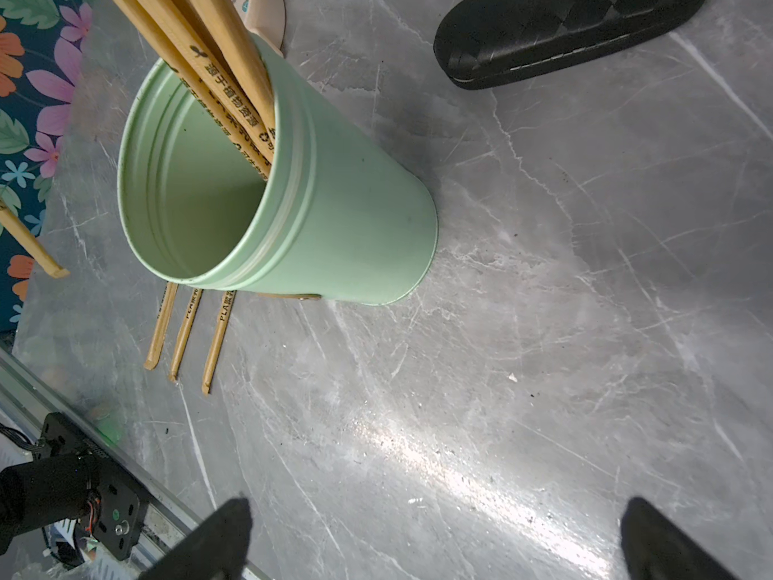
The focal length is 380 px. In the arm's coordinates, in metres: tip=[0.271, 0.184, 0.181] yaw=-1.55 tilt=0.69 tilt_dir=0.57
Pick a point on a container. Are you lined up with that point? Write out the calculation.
Container: at (330, 230)
Going straight down, the gripper lands at: (526, 417)
Error right in the image ≈ -0.068 m
Error up in the image ≈ 0.090 m
Image right, in the arm's axes = (cos(yaw), sin(yaw)) = (cos(-1.55), sin(-1.55)) = (0.021, -1.000)
Image up, in the arm's axes = (-sin(yaw), cos(yaw)) = (1.000, 0.021)
Move = error right · image right + error up · image up = -0.068 · (0.021, -1.000) + 0.090 · (1.000, 0.021) = (0.089, 0.070) m
Target = tip + move = (0.271, 0.184) + (0.089, 0.070) = (0.360, 0.254) m
Length of the move = √(0.089² + 0.070²) = 0.113 m
Lined up (within 0.02 m)? 0.113 ≥ 0.02, so no
